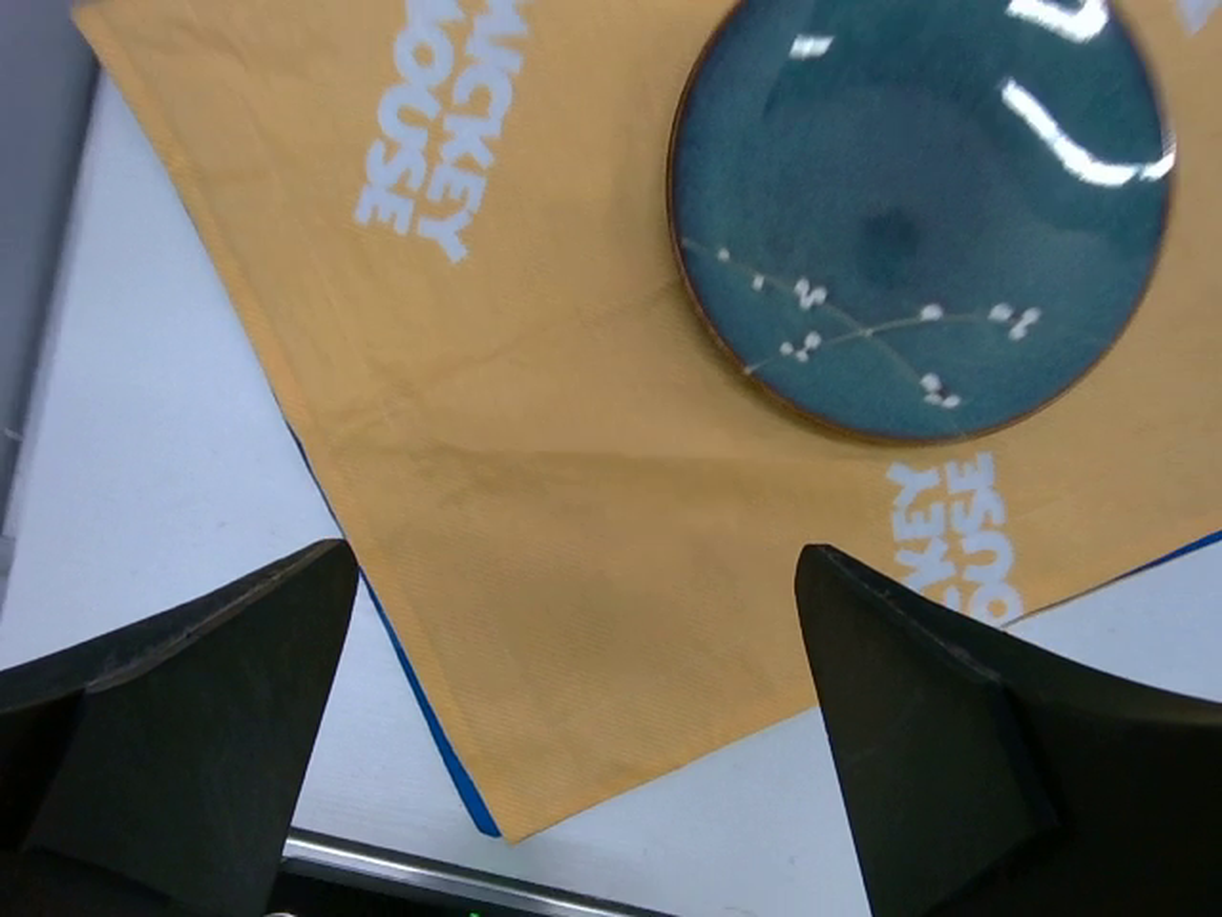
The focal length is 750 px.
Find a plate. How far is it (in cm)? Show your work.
Pixel: (917, 213)
Edge pixels: (673, 220), (1165, 220)
Span in pixels = 1165 - 673 = 492 px
Actual span ≈ 21.1 cm
Depth = focal length * actual span / span in pixels = 750 * 21.1 / 492 = 32.2 cm
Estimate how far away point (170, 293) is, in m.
0.329
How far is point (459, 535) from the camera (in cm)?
33.9
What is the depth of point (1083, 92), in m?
0.314
